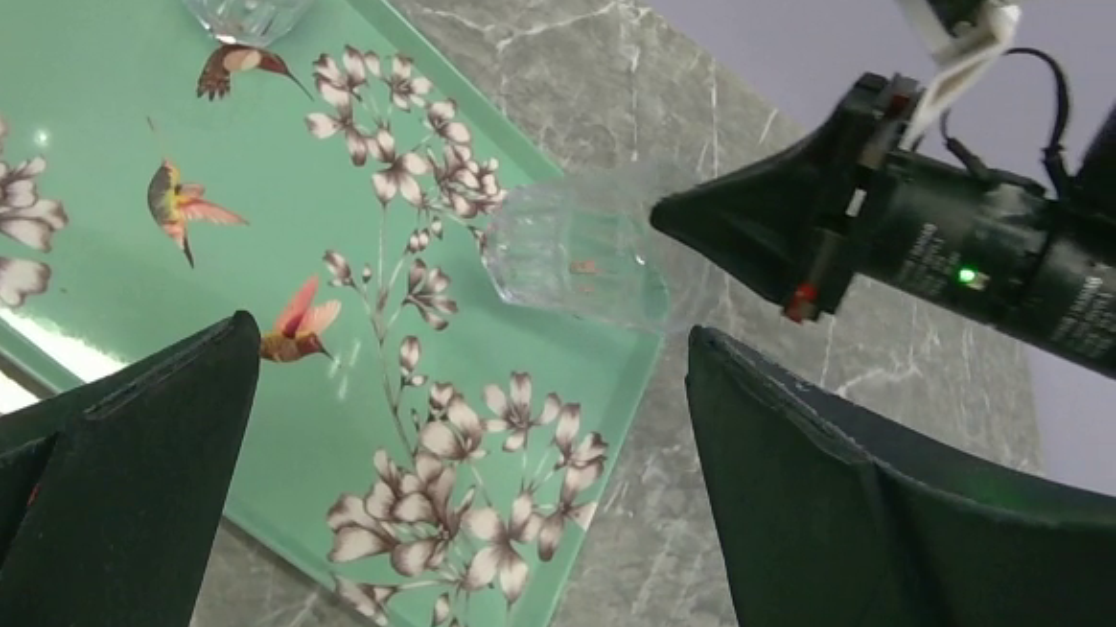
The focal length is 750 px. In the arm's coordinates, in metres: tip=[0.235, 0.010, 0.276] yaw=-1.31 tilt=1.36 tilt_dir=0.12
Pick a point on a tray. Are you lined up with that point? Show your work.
Tray: at (27, 158)
Spot straight below the gripper: (175, 482)
Offset right in the image ≈ -0.095 m
Offset up in the image ≈ 0.141 m
Image right, in the arm's axes = (cos(yaw), sin(yaw)) = (cos(-1.31), sin(-1.31)) = (0.258, -0.966)
Image up, in the arm's axes = (-sin(yaw), cos(yaw)) = (0.966, 0.258)
Move = offset right · image right + offset up · image up = -0.095 · (0.258, -0.966) + 0.141 · (0.966, 0.258) = (0.112, 0.128) m
New position = tip + move = (0.235, 0.010) + (0.112, 0.128) = (0.347, 0.138) m
Length of the move = √(0.112² + 0.128²) = 0.170 m
Lined up (within 0.02 m)? 0.170 ≥ 0.02, so no
